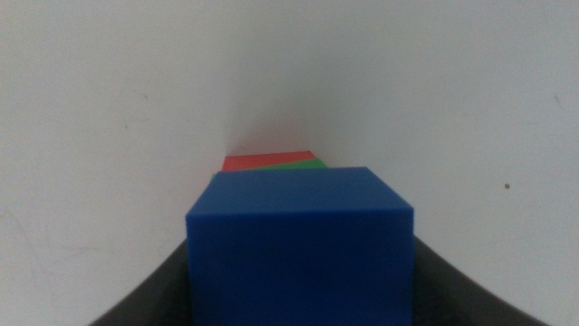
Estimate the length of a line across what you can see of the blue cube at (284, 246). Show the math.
True span ~ 5.5 cm
Edges: (187, 246), (413, 246)
Span in the image = 413 - 187 = 226 px
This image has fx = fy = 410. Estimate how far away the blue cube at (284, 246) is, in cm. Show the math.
Depth = focal length * true span / span in the image = 410 * 5.5 / 226 = 10.0 cm
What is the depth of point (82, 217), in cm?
23.0
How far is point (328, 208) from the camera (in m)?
0.097
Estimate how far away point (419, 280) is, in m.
0.097
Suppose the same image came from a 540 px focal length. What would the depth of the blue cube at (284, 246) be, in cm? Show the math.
Depth = focal length * true span / span in the image = 540 * 5.5 / 226 = 13.1 cm
